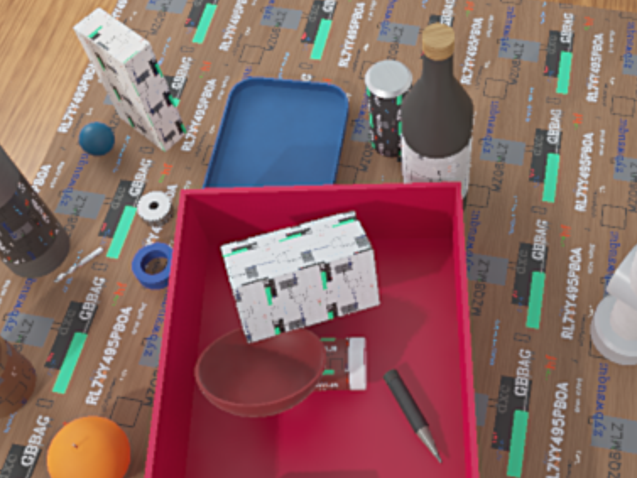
Question: Which sits closer to the camera, the marker located at (411,409) or the ball located at (97,139), in this frame?
[A] the ball
[B] the marker
Answer: B

Question: What's the range from the camera to the box located at (130,78)?
[A] 99.8 centimeters
[B] 189.8 centimeters
Answer: A

Question: Give the depth of the surface at (479,245) relative to the camera.
[A] 46.4 centimeters
[B] 224.2 centimeters
[C] 492.7 centimeters
[D] 102.0 centimeters
Answer: D

